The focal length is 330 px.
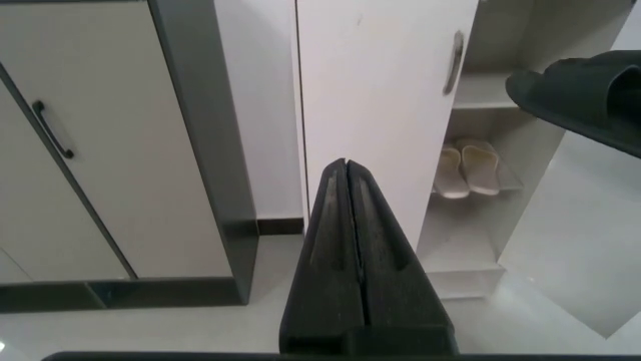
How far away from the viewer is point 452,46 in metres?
0.541

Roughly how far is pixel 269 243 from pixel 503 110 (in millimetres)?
854

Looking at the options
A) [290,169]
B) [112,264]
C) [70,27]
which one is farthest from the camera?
[290,169]

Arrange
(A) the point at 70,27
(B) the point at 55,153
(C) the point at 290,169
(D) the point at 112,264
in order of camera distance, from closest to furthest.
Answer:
(A) the point at 70,27 → (B) the point at 55,153 → (D) the point at 112,264 → (C) the point at 290,169

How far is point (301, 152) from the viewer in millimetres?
660

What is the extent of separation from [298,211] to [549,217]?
2.425 feet

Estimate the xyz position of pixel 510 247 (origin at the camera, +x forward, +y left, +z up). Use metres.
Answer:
(0.875, -0.507, -0.162)

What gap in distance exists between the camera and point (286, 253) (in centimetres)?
118.7

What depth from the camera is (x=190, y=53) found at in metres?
0.614

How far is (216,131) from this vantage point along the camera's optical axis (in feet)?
2.500

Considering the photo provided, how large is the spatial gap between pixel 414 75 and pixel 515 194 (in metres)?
0.481

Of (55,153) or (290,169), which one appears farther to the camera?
(290,169)

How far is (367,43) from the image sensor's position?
0.535 m

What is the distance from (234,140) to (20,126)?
0.448 metres

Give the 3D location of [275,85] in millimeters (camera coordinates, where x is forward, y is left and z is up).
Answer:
(895, 114, 268)

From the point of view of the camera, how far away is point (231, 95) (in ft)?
2.940

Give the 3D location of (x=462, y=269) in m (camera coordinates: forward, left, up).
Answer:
(0.937, -0.406, -0.235)

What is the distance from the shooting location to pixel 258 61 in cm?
85.4

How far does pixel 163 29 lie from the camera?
51.1 cm

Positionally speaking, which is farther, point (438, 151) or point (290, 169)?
point (290, 169)

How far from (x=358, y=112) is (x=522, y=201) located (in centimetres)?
49.9

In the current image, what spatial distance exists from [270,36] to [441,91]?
44.9cm

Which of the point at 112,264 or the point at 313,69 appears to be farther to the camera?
the point at 112,264
